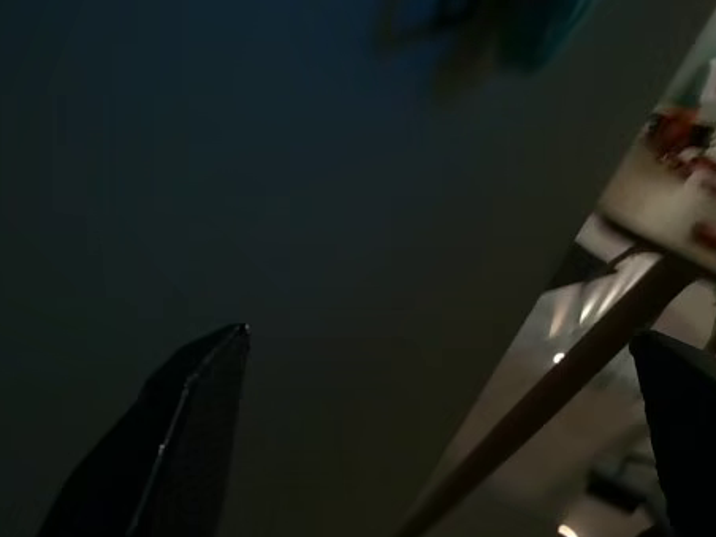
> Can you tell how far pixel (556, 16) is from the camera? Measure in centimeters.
34.3
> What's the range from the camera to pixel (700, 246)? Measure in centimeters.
73.8
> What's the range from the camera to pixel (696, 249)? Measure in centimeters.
72.4
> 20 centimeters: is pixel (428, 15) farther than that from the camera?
Yes.
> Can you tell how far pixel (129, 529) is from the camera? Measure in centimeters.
6.7
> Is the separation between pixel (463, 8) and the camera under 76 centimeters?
Yes.
